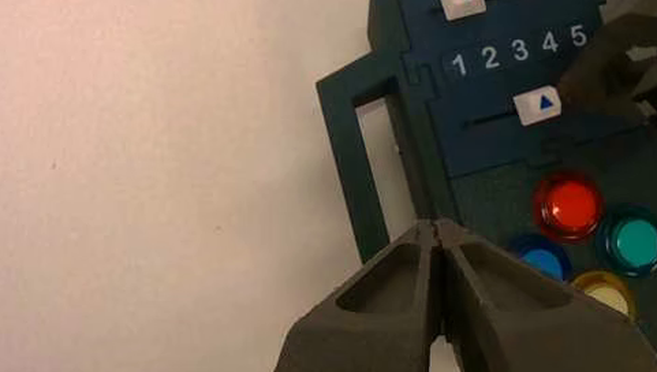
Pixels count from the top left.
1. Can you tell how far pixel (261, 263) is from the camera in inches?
13.8
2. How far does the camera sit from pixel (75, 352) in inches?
13.8
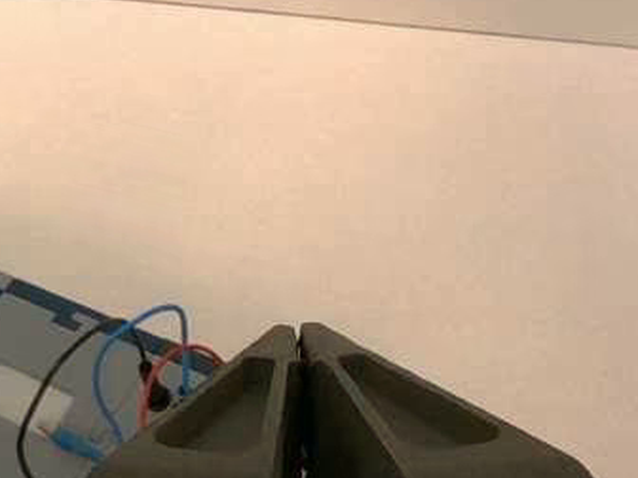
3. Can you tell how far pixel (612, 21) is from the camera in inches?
25.6
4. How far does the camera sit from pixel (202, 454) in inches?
3.5
